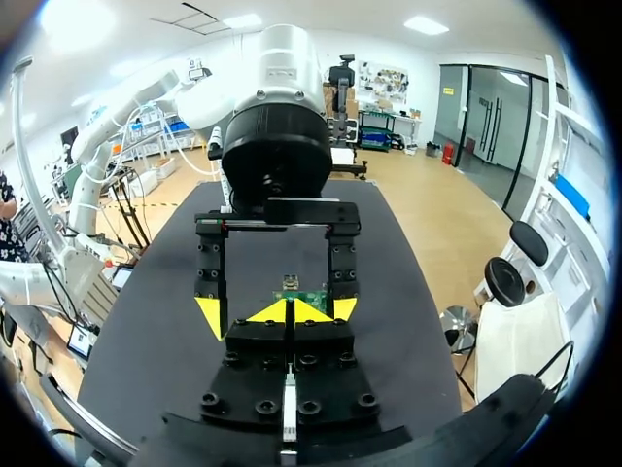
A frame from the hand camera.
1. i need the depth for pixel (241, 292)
363 millimeters
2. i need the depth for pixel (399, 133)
3551 millimeters
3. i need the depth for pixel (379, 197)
628 millimeters
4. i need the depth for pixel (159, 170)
2656 millimeters
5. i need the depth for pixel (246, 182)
128 millimeters
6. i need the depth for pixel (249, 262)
424 millimeters
